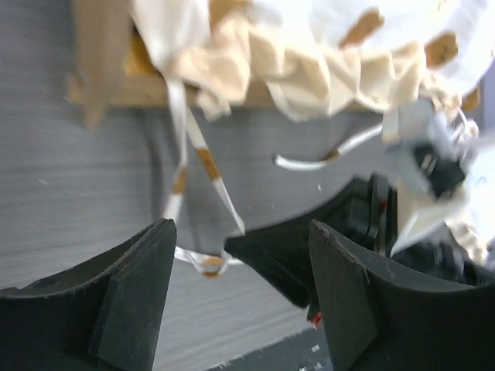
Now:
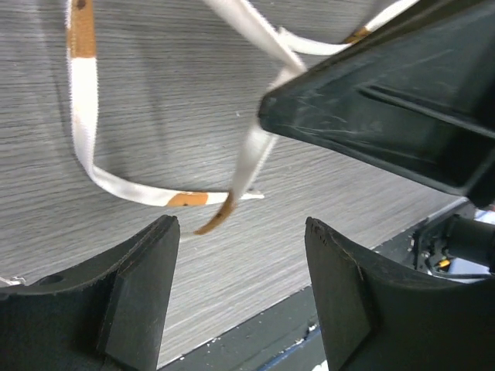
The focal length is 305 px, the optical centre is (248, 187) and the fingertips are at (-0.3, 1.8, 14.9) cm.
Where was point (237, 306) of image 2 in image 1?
[242, 340]
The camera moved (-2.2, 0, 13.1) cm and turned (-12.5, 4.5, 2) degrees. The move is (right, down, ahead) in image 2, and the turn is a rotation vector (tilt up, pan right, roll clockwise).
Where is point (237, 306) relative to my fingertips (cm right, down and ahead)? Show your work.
In image 1: (242, 340)
Lens distortion: small
Without the rotation = (242, 340) rotated by (12.5, -4.5, -2) degrees = (223, 265)
Disparity in y = 265 - 306 = -41 px
Pixels from centre = 265 - 187 = 78 px
Depth = (focal length · move down - pixels from centre · move ahead) / disparity = (305 · 0 - 78 · 13.1) / (-41) = (0 - 1021.8) / (-41) = -1021.8 / (-41) = 24.9 cm
Right of the camera = (x - centre x) · depth / focal length = (237 - 248) · 24.9 / 305 = -0.9 cm
Down from the camera = (y - centre y) · depth / focal length = (306 - 187) · 24.9 / 305 = 9.7 cm
From the fingertips = (right, down, depth) - fingertips = (-0.9, 9.7, 24.9) - (-0.3, 1.8, 14.9) = (-0.6, 7.9, 10.0) cm
Between the fingers? no
